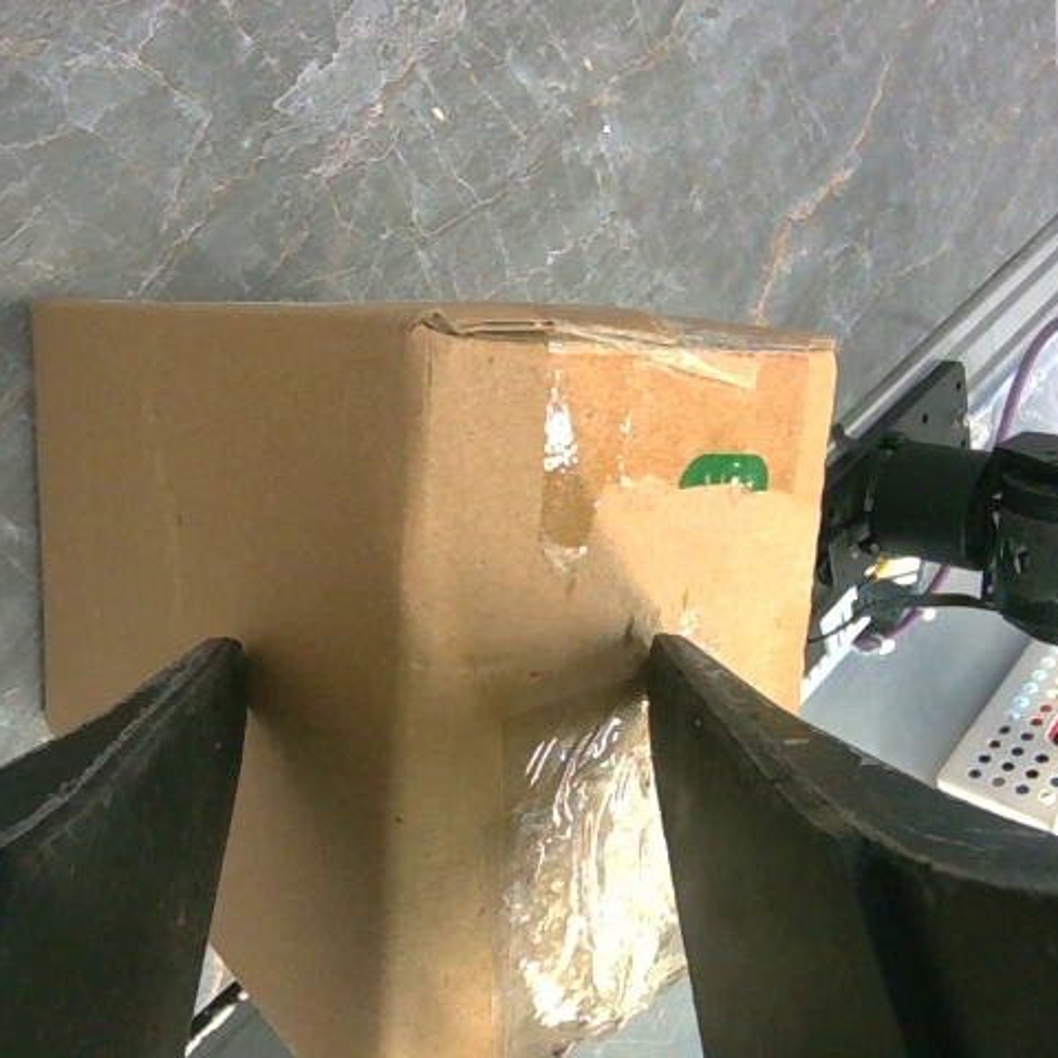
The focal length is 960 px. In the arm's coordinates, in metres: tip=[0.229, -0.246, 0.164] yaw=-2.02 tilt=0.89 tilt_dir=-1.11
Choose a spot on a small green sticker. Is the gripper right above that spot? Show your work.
Small green sticker: at (721, 468)
Going straight down, the gripper lands at: (441, 650)
Offset right in the image ~ 0.040 m
Offset up in the image ~ 0.028 m
Image right, in the arm's axes = (cos(yaw), sin(yaw)) = (cos(-2.02), sin(-2.02)) = (-0.434, -0.901)
Image up, in the arm's axes = (-sin(yaw), cos(yaw)) = (0.901, -0.434)
Move = offset right * image right + offset up * image up = 0.040 * (-0.434, -0.901) + 0.028 * (0.901, -0.434) = (0.008, -0.048) m
Goal = tip + move = (0.229, -0.246) + (0.008, -0.048) = (0.237, -0.294) m
Distance to move = sqrt(0.008**2 + (-0.048)**2) = 0.049 m
Lined up (within 0.02 m)? 0.049 >= 0.02, so no
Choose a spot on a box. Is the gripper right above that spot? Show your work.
Box: at (364, 483)
Going straight down, the gripper lands at: (441, 650)
Offset right in the image ~ -0.019 m
Offset up in the image ~ 0.031 m
Image right, in the arm's axes = (cos(yaw), sin(yaw)) = (cos(-2.02), sin(-2.02)) = (-0.434, -0.901)
Image up, in the arm's axes = (-sin(yaw), cos(yaw)) = (0.901, -0.434)
Move = offset right * image right + offset up * image up = -0.019 * (-0.434, -0.901) + 0.031 * (0.901, -0.434) = (0.036, 0.004) m
Goal = tip + move = (0.229, -0.246) + (0.036, 0.004) = (0.265, -0.242) m
Distance to move = sqrt(0.036**2 + 0.004**2) = 0.036 m
Lined up (within 0.02 m)? 0.036 >= 0.02, so no
